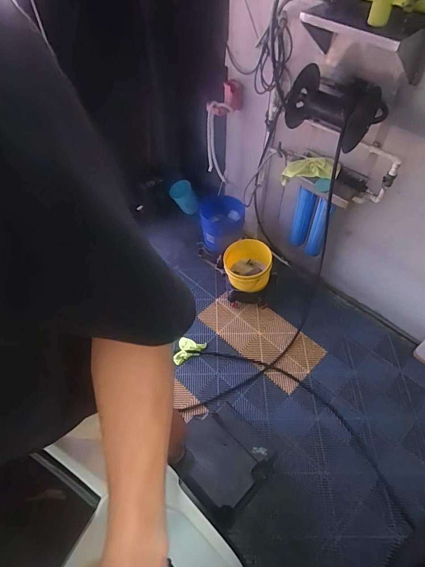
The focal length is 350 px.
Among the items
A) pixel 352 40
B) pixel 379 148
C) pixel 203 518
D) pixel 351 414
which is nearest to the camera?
pixel 203 518

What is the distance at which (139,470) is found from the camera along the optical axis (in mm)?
306

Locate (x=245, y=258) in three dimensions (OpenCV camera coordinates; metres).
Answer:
(0.226, -0.145, 2.360)

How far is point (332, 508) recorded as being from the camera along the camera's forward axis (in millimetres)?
1634

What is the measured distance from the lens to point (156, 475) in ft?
1.006

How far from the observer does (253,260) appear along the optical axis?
2.351 meters

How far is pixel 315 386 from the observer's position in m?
2.043

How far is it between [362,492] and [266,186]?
6.090ft

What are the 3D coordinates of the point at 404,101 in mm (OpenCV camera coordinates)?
(807, -748, 1516)

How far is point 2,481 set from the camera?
0.762 m

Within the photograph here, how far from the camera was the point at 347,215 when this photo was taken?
2.089 metres

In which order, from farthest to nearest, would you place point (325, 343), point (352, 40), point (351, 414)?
point (325, 343), point (351, 414), point (352, 40)

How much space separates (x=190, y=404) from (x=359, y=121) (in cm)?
164.2

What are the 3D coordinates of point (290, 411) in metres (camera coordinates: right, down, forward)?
(0.455, 0.762, 1.963)

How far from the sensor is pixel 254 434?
67.57 inches

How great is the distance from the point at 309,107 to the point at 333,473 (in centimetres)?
181.2

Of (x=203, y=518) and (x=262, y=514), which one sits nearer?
(x=203, y=518)

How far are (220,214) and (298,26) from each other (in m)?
1.155

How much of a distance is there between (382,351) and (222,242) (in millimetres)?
1257

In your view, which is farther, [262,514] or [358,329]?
[358,329]

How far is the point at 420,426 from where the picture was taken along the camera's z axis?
1.817 m

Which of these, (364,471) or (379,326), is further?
(379,326)

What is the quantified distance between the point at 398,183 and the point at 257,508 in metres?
1.774
